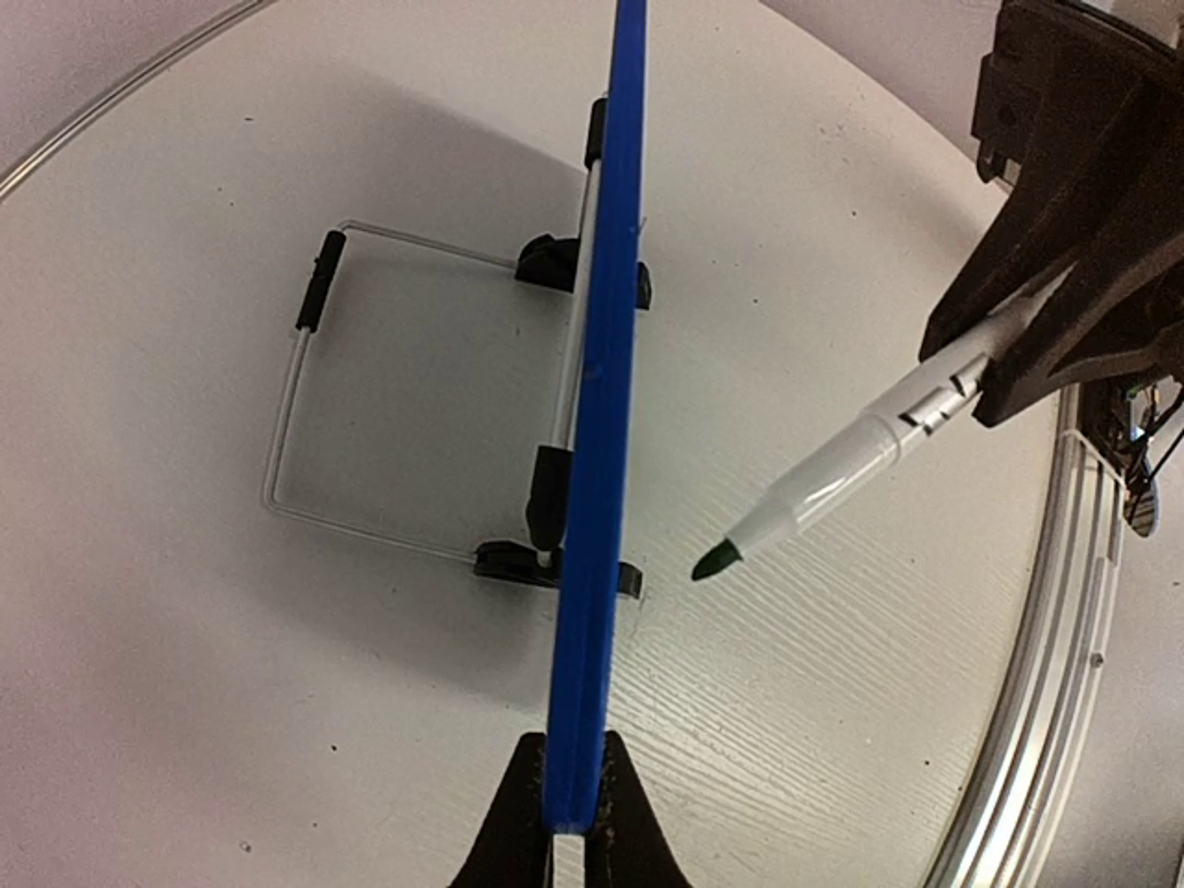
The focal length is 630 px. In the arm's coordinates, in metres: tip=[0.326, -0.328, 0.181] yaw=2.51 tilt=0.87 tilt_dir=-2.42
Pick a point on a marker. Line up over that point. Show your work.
Marker: pixel (931, 396)
Where the gripper would land: (475, 709)
Gap right in the picture ≈ 0.046 m
Gap up in the picture ≈ 0.049 m
Picture right, in the arm's axes = (cos(yaw), sin(yaw)) = (cos(2.51), sin(2.51)) = (-0.807, 0.590)
Picture up, in the arm's axes = (-sin(yaw), cos(yaw)) = (-0.590, -0.807)
Move = gap right * picture right + gap up * picture up = 0.046 * (-0.807, 0.590) + 0.049 * (-0.590, -0.807) = (-0.066, -0.012) m
New position = tip + move = (0.326, -0.328) + (-0.066, -0.012) = (0.260, -0.340) m
Length of the move = sqrt((-0.066)^2 + (-0.012)^2) = 0.067 m
Already lined up (within 0.02 m)? 0.067 >= 0.02, so no
